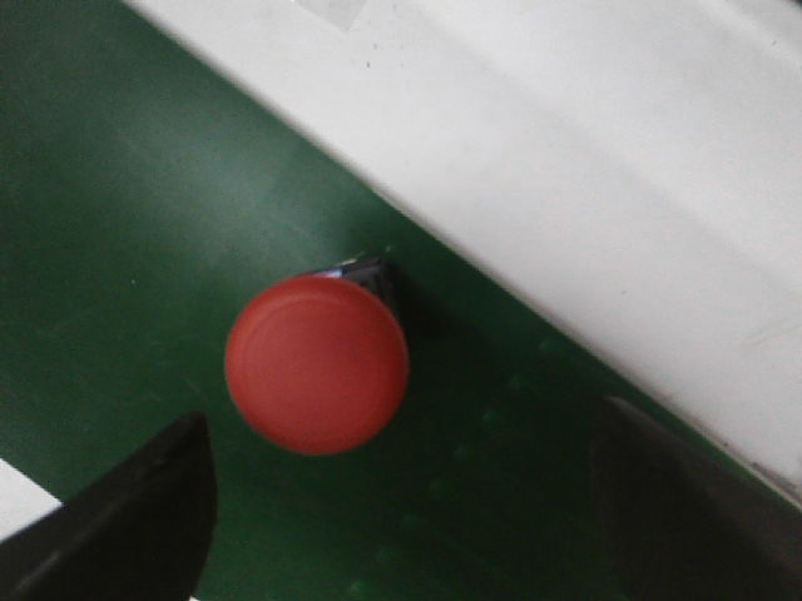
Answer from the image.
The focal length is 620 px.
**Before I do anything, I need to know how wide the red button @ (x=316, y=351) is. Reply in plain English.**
The real width of the red button @ (x=316, y=351) is roughly 3.6 centimetres.

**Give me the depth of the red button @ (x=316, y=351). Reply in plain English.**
The range from the camera to the red button @ (x=316, y=351) is 11.8 centimetres.

